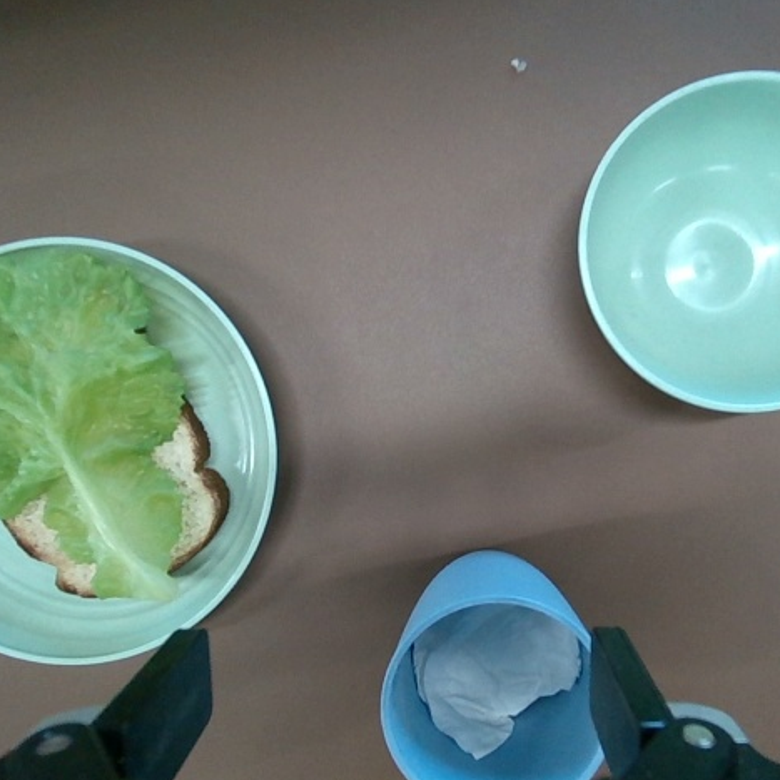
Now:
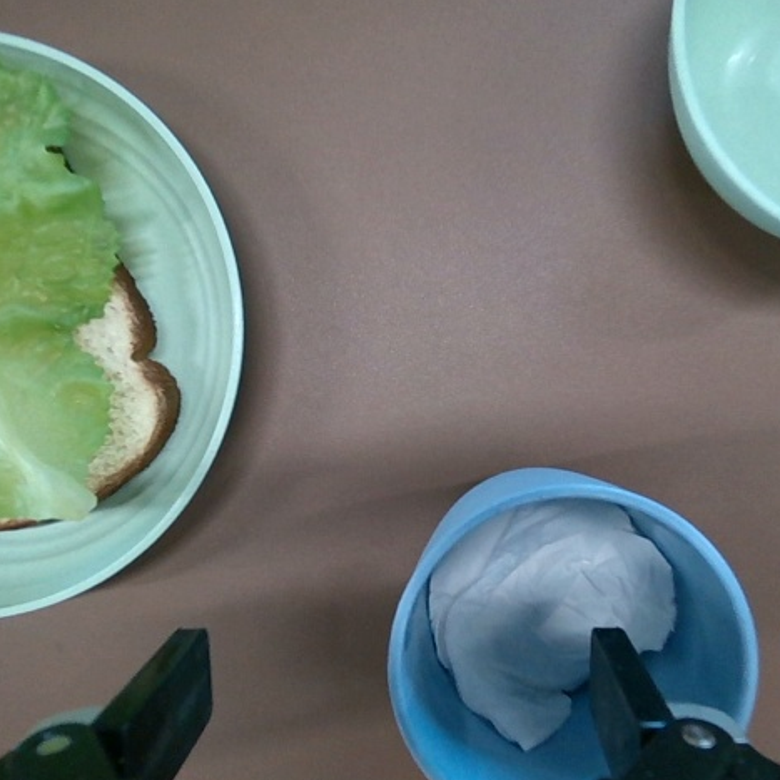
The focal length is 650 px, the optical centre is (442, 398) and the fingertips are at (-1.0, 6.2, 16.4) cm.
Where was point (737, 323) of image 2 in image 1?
[641, 432]
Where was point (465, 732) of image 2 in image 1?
[434, 746]
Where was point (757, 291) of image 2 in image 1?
[658, 406]
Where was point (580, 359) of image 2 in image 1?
[525, 461]
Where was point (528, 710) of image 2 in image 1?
[482, 730]
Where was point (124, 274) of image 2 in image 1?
[187, 408]
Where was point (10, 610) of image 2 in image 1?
[110, 657]
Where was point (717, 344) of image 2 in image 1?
[627, 448]
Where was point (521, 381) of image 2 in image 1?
[482, 478]
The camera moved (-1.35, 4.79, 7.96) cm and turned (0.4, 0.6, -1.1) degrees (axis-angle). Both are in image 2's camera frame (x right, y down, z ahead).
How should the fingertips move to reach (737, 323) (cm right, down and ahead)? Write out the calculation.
Match in image 1: (641, 432)
Lens distortion: small
Without the rotation = (641, 432) rotated by (-0.4, -0.6, 1.1) degrees = (633, 440)
Shift in y = 440 - 323 = 117 px
Pixels from centre = 440 - 398 = 42 px
Depth = (focal length · move down - pixels from centre · move ahead) / shift = (650 · 4.79 - 42 · 7.96) / 117 = (3113.5 - 334.32) / 117 = 2779.18 / 117 = 23.8 cm
Right of the camera = (x - centre x) · depth / focal length = (737 - 442) · 23.8 / 650 = 10.8 cm
Down from the camera = (y - centre y) · depth / focal length = (323 - 398) · 23.8 / 650 = -2.7 cm
Offset = (right, down, depth) - fingertips = (10.8, -2.7, 23.8) - (-1.0, 6.2, 16.4) = (11.8, -8.9, 7.4) cm
If I closed now, would that point be between the fingertips? no
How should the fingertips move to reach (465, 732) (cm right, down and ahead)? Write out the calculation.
Match in image 1: (434, 746)
Lens distortion: small
Without the rotation = (434, 746) rotated by (-0.4, -0.6, 1.1) degrees = (420, 752)
Shift in x = 420 - 465 = -45 px
Pixels from centre = 420 - 442 = -22 px
Depth = (focal length · move right - pixels from centre · move ahead) / shift = (650 · (-1.35) - (-22) · 7.96) / (-45) = (-877.5 - (-175.12)) / (-45) = -702.38 / (-45) = 15.6 cm
Right of the camera = (x - centre x) · depth / focal length = (465 - 442) · 15.6 / 650 = 0.6 cm
Down from the camera = (y - centre y) · depth / focal length = (732 - 398) · 15.6 / 650 = 8.0 cm
Offset = (right, down, depth) - fingertips = (0.6, 8.0, 15.6) - (-1.0, 6.2, 16.4) = (1.6, 1.8, -0.8) cm
If I closed now, would that point be between the fingertips? no
